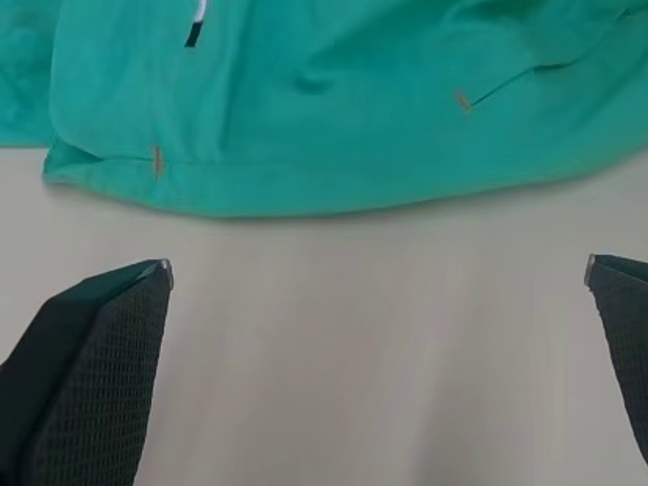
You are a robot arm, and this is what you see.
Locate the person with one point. can't see any person
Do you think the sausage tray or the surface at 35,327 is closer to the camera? sausage tray not visible
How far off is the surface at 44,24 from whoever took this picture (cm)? around 22.9 centimeters
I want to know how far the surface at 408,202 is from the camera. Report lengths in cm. around 19.7 centimeters
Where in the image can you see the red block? not in view
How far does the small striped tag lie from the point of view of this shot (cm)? around 21.4 centimeters
